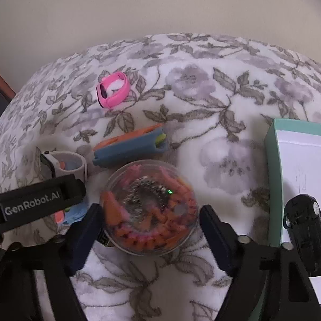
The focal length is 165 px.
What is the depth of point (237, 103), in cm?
16.1
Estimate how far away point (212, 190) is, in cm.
13.3
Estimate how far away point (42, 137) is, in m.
0.247
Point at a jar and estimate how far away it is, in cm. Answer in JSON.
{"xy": [150, 209], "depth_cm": 10.7}
